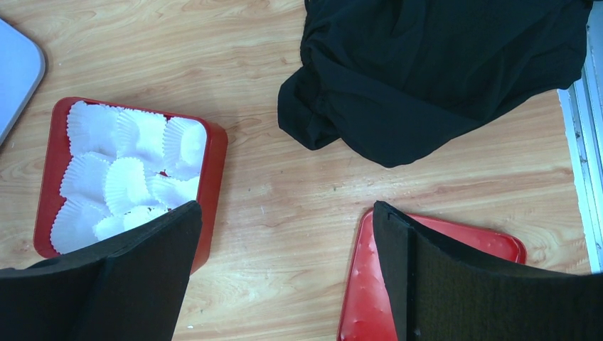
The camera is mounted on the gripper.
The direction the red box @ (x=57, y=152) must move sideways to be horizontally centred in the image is right.
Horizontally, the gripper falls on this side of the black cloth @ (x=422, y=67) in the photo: left
